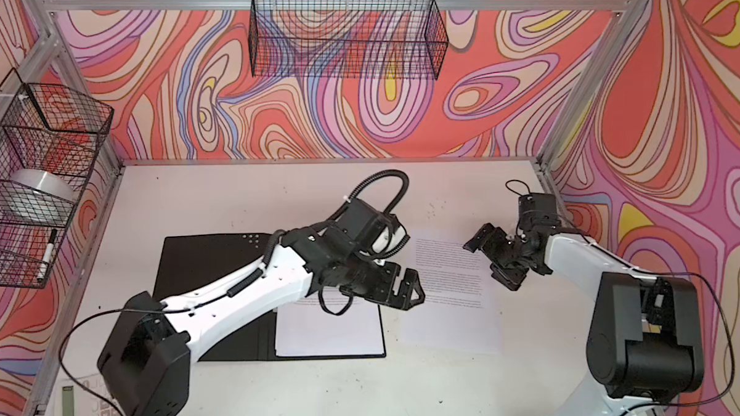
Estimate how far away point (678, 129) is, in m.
0.82
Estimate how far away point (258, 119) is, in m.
1.18
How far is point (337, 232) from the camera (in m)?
0.64
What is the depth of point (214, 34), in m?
1.00
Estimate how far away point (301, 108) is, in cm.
115.9
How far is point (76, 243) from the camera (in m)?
1.08
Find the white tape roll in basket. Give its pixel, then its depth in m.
(45, 182), 0.739 m
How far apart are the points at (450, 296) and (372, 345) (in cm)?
21.4
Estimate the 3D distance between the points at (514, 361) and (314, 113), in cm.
72.6
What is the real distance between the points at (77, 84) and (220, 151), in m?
0.37
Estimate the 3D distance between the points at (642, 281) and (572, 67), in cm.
72.8
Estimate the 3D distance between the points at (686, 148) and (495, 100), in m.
0.43
